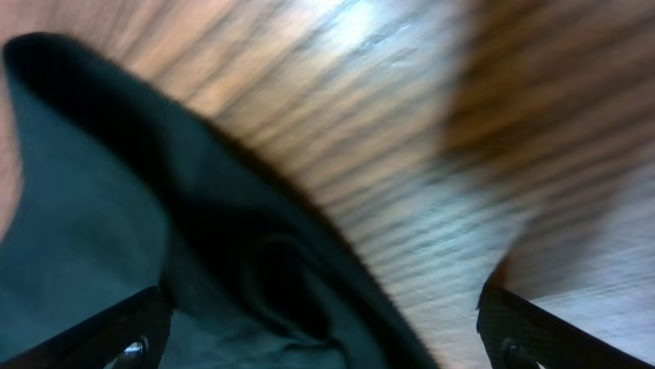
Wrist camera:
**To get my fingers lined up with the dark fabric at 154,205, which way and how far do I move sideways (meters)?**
0.057 m left to line up with the dark fabric at 154,205.

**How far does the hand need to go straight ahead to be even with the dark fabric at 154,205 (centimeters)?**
2.5 cm in the pointing direction.

